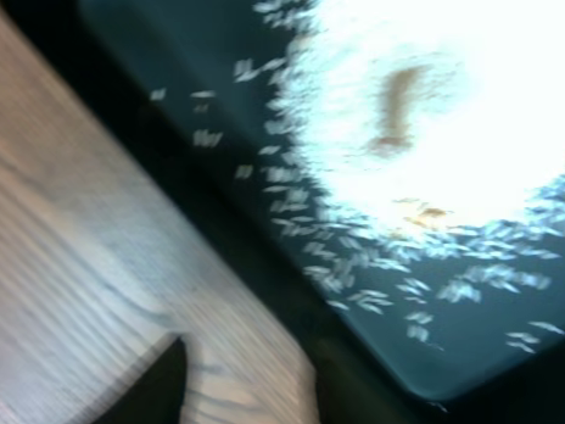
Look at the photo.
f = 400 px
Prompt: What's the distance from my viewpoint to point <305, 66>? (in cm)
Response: Point <305, 66> sits about 15.7cm away.

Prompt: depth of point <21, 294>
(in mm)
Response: I'd say 197mm.

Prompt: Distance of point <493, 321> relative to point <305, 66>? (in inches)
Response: I get 5.5in.

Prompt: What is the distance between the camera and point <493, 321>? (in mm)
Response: Depth: 184mm.

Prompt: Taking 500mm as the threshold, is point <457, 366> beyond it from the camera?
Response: no

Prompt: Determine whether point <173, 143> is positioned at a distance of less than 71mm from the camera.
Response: no

